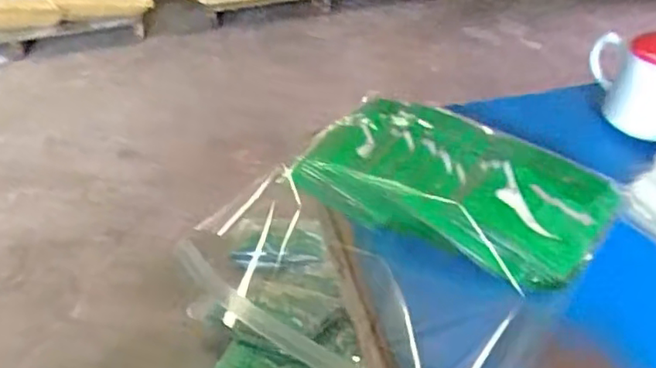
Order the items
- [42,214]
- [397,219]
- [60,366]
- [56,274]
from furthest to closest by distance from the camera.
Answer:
[42,214]
[56,274]
[60,366]
[397,219]

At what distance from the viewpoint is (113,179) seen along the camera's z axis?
192.1 centimetres

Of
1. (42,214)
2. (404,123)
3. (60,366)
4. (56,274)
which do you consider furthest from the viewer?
(42,214)

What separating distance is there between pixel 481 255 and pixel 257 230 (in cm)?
116.8

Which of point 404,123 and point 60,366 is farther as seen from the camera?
point 60,366

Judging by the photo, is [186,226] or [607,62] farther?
[186,226]

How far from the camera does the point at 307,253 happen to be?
1511 millimetres

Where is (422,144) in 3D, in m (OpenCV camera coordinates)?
(0.091, -0.038, 0.585)

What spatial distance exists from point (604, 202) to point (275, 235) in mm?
1039

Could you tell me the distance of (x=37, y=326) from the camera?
146.6 centimetres

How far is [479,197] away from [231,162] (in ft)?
4.39

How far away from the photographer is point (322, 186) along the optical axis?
58.5 centimetres

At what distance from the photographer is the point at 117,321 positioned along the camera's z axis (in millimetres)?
1471

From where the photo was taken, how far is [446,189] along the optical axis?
21.54 inches

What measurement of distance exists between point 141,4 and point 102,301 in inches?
65.38

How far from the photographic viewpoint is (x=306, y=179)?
59.3 centimetres

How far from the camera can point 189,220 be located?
1.73 meters

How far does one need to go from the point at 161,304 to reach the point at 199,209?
1.093 feet

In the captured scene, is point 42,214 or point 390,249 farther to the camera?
point 42,214

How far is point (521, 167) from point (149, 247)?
4.283 feet

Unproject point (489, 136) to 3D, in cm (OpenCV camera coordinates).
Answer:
(15.4, -4.5, 58.2)

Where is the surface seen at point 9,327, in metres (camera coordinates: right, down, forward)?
(-0.761, 0.343, 1.458)

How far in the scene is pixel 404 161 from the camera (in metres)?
0.57
